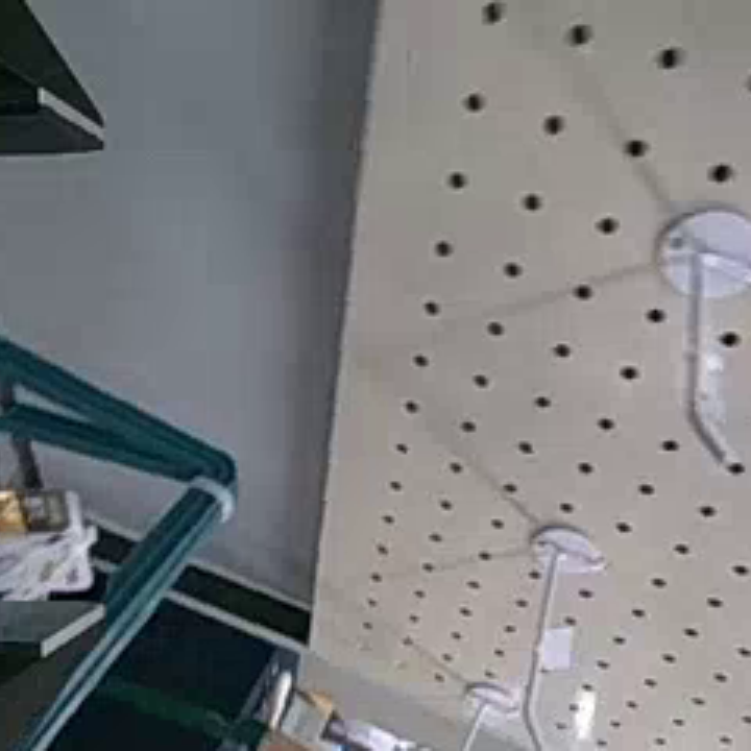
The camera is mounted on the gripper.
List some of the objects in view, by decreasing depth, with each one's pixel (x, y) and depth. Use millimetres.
- white pegboard hook: [495, 699]; 458 mm
- white pegboard hook: [564, 549]; 348 mm

